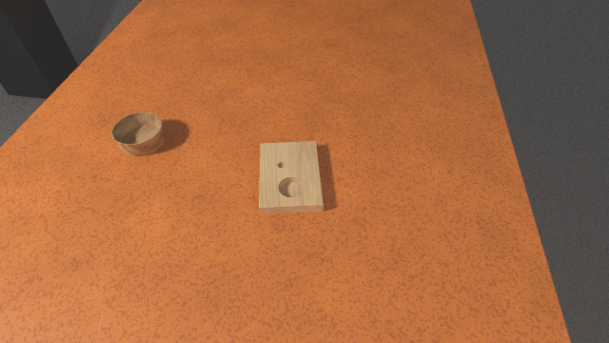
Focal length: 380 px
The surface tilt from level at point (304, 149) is 0°.
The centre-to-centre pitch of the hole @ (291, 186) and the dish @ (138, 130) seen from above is 21.0 centimeters.
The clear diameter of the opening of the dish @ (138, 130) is 5.7 centimeters.
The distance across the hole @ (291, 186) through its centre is 2.9 centimeters.
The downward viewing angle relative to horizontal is 49°.
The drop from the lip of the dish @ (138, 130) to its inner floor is 1.9 centimeters.
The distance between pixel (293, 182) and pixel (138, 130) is 22.1 centimeters.
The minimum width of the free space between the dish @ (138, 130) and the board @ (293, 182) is 12.4 centimeters.
